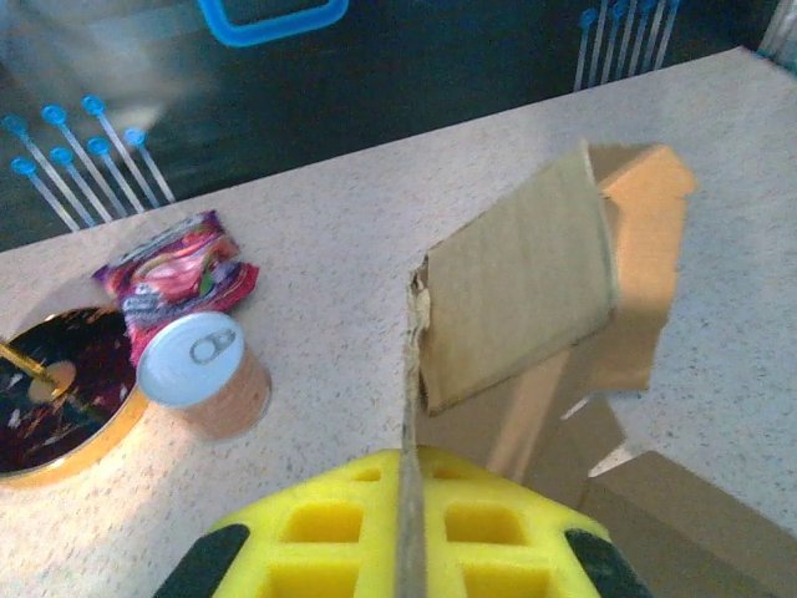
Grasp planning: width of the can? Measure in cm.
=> approximately 9.4 centimeters
